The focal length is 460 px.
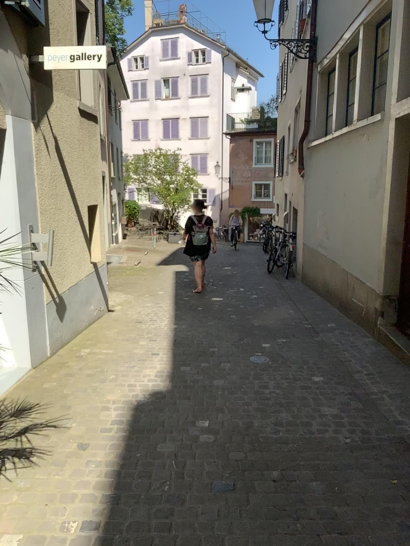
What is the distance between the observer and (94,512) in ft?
7.29

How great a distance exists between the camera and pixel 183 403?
3.44 m

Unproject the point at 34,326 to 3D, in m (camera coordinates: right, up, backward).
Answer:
(-1.55, -0.50, -4.12)

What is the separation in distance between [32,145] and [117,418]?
7.87 ft

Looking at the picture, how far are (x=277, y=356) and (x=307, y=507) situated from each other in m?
2.30

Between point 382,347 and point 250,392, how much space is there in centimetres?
177

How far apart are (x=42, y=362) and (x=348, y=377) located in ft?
9.14

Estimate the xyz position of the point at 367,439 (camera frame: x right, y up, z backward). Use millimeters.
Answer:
(1035, -1078, -2932)

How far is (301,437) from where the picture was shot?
9.69ft

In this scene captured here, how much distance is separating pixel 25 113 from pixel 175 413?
2.70 meters

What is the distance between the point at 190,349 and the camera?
4.74 metres

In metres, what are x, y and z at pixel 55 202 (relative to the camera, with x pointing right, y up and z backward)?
(-1.49, 0.68, -4.53)

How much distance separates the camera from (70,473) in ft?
8.27

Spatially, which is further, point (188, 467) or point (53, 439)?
point (53, 439)

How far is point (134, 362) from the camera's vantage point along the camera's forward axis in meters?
4.32

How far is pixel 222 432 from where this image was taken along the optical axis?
3.00m

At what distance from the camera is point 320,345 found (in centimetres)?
483

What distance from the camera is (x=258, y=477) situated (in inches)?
98.6

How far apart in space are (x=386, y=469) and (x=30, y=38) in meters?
4.29
